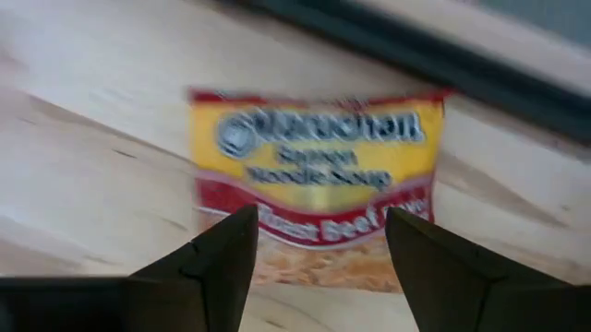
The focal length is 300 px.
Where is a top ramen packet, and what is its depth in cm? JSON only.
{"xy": [327, 160], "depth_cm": 14.2}
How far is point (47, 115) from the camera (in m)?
0.193
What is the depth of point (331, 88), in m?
0.175
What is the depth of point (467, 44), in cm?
15.4
